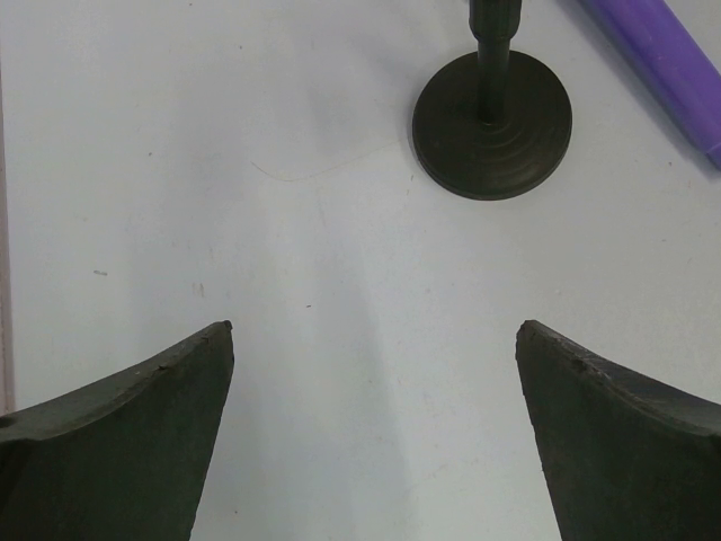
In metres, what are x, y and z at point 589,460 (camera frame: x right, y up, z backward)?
(0.047, -0.039, -0.096)

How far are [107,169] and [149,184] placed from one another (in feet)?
0.15

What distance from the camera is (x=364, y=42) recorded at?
37.9 centimetres

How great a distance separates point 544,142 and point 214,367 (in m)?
0.27

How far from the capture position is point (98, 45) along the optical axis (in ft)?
1.45

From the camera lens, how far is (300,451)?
33.2cm

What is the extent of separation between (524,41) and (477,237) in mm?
151

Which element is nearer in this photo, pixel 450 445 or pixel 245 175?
pixel 450 445

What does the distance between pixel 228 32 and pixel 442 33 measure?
0.594 ft

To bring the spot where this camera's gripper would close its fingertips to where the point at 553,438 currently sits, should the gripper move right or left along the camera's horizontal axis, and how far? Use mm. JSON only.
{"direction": "right", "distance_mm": 43}

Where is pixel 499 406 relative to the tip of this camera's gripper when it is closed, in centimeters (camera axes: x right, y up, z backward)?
(8.5, -6.8, -15.8)

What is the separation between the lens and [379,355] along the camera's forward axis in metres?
0.33

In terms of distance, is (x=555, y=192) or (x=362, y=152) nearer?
(x=555, y=192)

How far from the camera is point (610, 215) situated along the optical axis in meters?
0.31

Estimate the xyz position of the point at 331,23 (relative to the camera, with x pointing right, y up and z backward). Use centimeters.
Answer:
(-2.3, 19.9, -38.9)

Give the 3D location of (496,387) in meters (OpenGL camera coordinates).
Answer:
(0.088, -0.075, -0.310)

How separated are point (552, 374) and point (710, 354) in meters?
0.24

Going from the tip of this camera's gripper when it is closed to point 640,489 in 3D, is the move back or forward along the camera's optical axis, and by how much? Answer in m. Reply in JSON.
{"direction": "back", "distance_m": 0.072}

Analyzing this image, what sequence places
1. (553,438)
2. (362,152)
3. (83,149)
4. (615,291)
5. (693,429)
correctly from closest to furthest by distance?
(693,429) < (553,438) < (615,291) < (362,152) < (83,149)

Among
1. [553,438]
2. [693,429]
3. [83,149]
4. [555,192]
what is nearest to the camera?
[693,429]

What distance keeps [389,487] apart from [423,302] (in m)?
0.12

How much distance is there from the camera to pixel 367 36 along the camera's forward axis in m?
0.38

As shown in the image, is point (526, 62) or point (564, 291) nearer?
point (564, 291)

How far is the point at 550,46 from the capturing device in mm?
343

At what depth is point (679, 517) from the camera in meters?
0.07

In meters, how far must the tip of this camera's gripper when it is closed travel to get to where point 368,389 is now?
0.19

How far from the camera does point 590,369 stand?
0.10 meters
